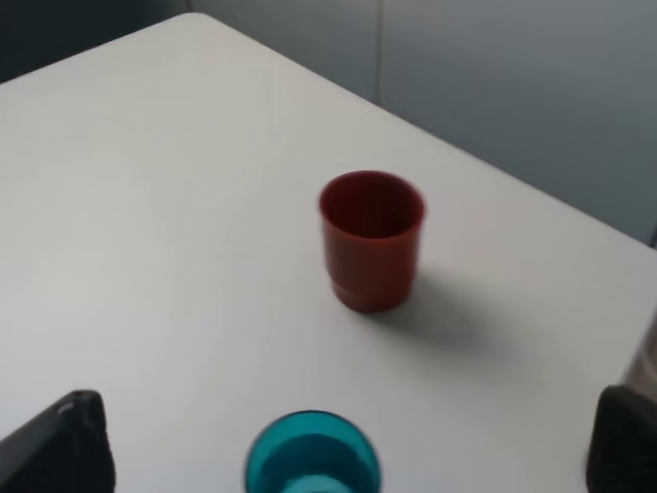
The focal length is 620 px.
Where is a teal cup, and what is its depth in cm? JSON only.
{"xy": [311, 461], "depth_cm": 36.3}
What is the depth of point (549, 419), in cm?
44.6
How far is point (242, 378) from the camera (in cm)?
46.1
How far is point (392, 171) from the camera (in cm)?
63.3
